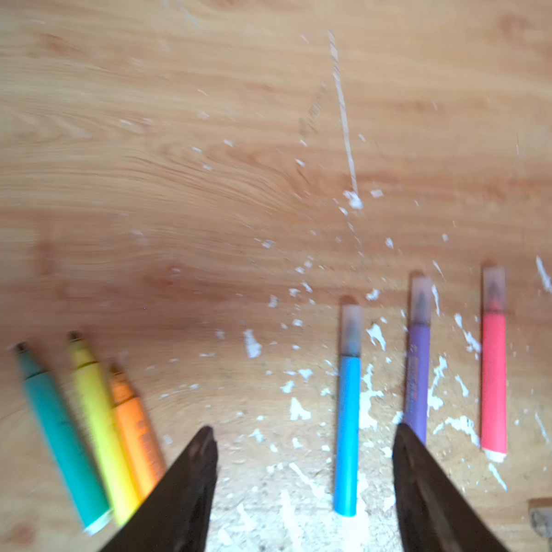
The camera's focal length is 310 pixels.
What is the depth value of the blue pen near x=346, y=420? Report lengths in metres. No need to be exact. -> 0.21m
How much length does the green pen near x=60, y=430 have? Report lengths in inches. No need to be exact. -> 5in
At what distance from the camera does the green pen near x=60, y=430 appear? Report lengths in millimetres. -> 196mm
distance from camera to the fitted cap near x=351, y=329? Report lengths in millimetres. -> 229mm
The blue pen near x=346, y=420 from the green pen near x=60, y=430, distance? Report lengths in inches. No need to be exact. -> 7in
